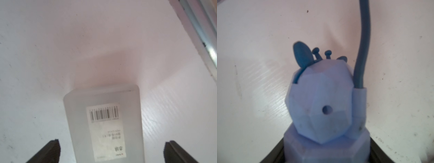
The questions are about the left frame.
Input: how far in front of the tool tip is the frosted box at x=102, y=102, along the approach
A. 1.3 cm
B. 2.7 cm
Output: B.
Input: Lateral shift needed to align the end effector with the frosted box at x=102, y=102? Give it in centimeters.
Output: Left: 1.2 cm
